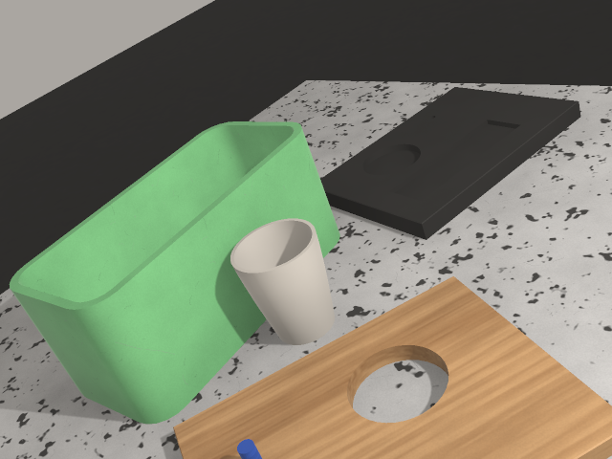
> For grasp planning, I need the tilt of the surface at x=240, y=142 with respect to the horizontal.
90 degrees.
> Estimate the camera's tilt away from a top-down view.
60 degrees.
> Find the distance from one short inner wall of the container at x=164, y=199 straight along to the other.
16.8 cm.
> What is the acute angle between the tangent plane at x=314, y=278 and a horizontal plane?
83 degrees.
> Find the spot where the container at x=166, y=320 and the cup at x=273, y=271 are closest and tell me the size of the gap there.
0.4 cm.
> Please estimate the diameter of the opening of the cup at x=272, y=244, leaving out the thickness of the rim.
4.3 cm.
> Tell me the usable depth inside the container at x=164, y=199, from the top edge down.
7.3 cm.
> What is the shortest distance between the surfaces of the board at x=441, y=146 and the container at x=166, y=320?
1.7 cm.
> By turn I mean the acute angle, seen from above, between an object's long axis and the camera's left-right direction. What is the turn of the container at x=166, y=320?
53 degrees.
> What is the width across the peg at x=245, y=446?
0.8 cm.
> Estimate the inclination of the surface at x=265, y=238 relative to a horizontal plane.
86 degrees.
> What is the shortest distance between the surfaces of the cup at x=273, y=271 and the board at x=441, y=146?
7.1 cm.
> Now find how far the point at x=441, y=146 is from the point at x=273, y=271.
19.5 cm.
